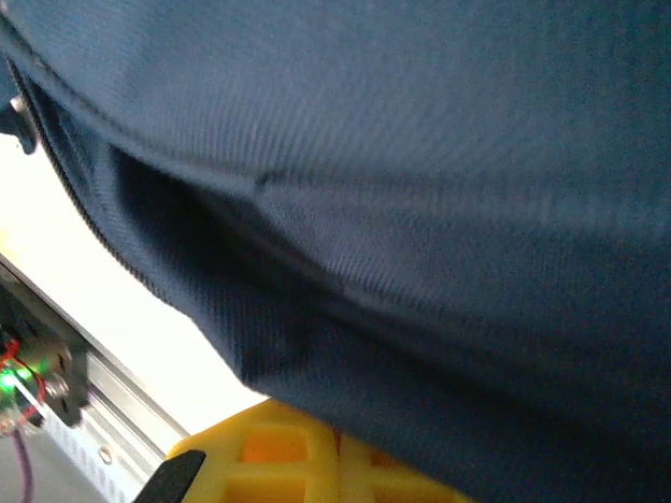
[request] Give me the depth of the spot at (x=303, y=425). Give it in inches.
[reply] 3 inches
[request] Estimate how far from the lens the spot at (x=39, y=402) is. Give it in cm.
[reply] 29 centimetres
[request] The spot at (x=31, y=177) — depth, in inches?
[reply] 9 inches
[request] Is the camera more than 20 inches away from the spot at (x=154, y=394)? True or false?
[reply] false
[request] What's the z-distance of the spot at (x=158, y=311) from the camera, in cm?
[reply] 19 centimetres
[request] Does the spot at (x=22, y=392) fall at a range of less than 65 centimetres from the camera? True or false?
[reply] true
